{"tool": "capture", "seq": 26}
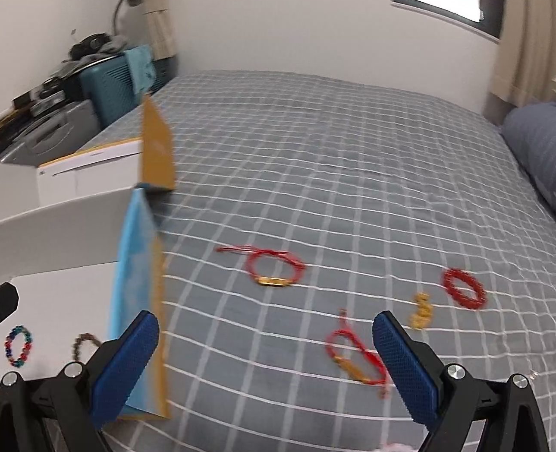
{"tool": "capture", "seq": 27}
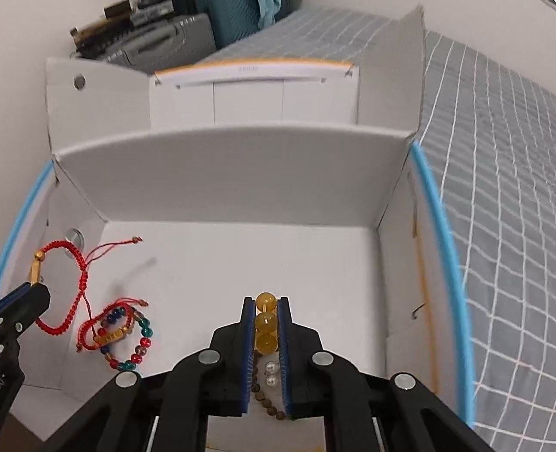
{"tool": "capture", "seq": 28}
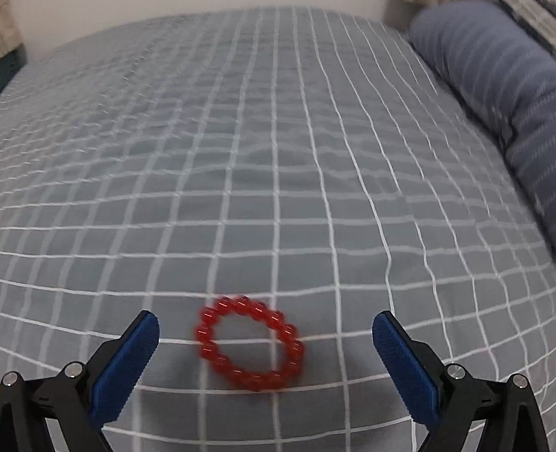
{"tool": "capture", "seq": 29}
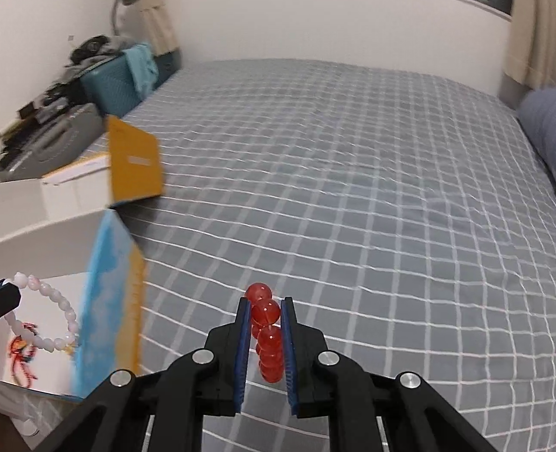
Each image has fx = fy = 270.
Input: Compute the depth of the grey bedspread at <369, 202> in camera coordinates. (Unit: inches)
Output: 17.7 inches.
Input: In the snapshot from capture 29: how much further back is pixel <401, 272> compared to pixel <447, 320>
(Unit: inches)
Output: 2.4 inches.
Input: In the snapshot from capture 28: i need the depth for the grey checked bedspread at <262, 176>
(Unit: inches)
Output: 11.2 inches.
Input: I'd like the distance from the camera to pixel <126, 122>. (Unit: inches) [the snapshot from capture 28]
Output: 13.7 inches.
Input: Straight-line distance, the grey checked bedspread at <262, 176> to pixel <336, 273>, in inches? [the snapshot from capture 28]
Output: 5.3 inches.
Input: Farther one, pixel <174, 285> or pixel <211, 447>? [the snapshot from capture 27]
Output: Pixel <174, 285>.
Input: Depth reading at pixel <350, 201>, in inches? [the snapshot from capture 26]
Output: 18.5 inches.
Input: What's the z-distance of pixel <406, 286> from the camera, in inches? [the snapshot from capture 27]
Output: 7.1 inches.
